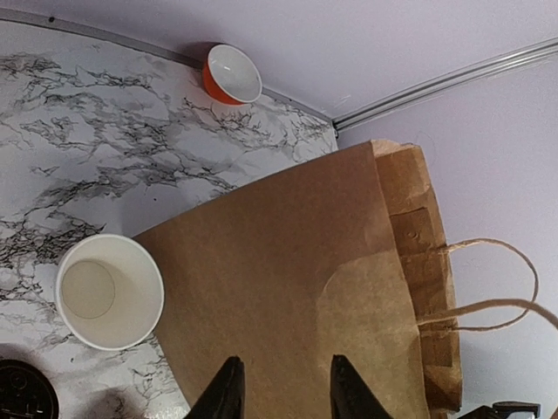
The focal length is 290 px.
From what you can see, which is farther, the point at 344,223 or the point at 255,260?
the point at 255,260

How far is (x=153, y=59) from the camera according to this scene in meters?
0.392

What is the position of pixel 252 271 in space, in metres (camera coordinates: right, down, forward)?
(-0.020, 0.035, 0.181)

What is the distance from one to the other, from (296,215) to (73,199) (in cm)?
28.1

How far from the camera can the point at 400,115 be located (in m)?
0.732

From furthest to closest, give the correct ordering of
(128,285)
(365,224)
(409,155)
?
(128,285) > (409,155) > (365,224)

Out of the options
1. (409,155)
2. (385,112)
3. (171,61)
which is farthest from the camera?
(385,112)

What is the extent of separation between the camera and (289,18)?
41.9cm

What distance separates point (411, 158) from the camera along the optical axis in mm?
215

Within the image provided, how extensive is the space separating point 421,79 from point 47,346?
883 mm

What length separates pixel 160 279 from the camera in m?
0.219

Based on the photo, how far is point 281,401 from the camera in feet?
0.635

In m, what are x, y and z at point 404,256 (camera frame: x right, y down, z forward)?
(0.104, 0.036, 0.241)

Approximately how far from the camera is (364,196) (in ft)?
0.410

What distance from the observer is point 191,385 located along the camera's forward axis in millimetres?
293

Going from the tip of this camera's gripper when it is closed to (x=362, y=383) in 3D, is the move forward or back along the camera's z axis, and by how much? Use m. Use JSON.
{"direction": "back", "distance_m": 0.021}

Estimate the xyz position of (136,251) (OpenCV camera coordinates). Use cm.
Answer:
(-11.9, 2.9, 21.6)

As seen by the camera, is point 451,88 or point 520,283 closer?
point 520,283

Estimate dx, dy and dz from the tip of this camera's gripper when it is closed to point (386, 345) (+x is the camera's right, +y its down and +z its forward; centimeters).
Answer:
(5.1, 1.3, 4.0)

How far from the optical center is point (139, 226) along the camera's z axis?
339mm

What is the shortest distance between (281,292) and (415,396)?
3.90 inches

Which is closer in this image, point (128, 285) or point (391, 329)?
point (391, 329)

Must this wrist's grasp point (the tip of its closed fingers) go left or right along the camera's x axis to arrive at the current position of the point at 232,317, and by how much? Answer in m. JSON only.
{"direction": "left", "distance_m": 0.039}

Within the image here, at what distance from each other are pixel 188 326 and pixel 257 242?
142mm

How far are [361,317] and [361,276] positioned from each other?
2.3cm

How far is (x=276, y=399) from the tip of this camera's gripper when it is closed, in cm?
13.5

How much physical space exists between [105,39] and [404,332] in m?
0.500
